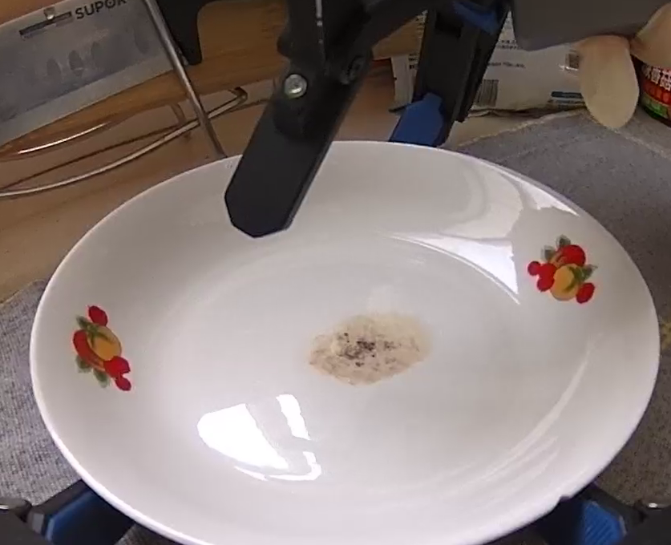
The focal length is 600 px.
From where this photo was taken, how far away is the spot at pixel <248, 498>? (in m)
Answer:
0.132 metres
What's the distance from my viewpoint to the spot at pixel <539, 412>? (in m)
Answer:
0.148 metres
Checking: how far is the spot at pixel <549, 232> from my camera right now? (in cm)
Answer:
19.0 centimetres
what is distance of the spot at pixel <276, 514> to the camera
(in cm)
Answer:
12.6 centimetres
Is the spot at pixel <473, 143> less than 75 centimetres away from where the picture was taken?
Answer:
yes
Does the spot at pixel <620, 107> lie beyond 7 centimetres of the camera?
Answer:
yes
